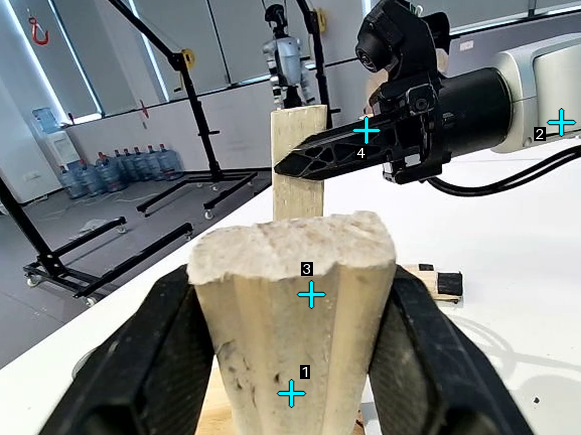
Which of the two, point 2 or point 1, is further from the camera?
point 2
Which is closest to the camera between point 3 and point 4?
point 3
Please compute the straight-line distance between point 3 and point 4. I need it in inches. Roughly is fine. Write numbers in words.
five inches
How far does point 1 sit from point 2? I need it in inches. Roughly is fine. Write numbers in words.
eight inches
